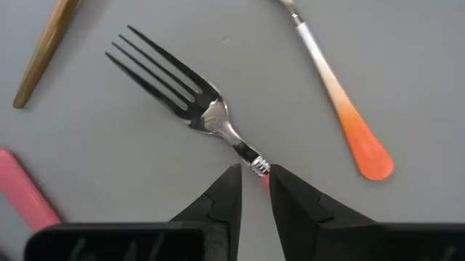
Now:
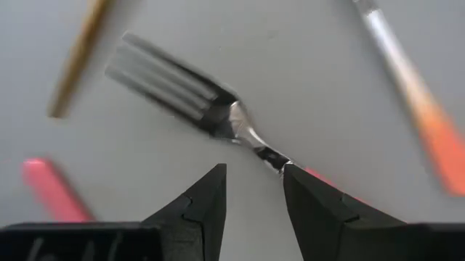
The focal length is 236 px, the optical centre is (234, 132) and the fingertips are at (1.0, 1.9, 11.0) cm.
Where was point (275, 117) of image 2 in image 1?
[246, 114]
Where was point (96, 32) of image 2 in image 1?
[68, 20]
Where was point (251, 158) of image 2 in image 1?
[229, 153]
